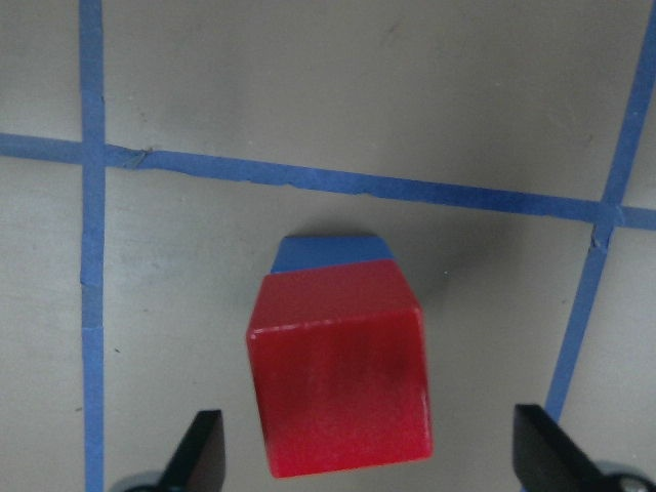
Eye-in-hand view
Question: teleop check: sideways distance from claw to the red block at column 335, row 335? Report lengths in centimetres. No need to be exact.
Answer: left by 1 centimetre

